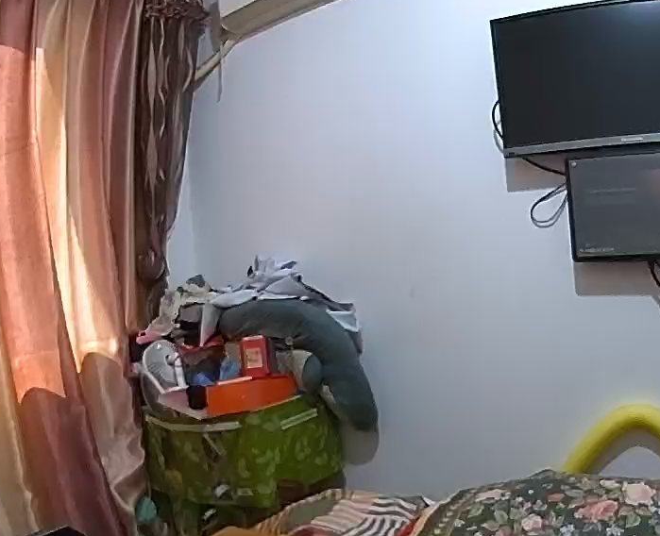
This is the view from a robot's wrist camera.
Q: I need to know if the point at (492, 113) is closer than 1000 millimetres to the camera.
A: No
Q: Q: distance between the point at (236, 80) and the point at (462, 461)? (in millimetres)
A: Measured in 3D, the distance from the point at (236, 80) to the point at (462, 461) is 1708 millimetres.
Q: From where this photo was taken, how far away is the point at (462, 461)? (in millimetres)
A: Looking through the camera, the point at (462, 461) is about 1756 millimetres away.
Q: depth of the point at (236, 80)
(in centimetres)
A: The distance between the lens and the point at (236, 80) is 230 centimetres.
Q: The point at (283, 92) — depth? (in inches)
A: The camera is separated from the point at (283, 92) by 85 inches.
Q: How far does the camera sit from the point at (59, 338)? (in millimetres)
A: The point at (59, 338) lies at roughly 1769 millimetres from the camera.
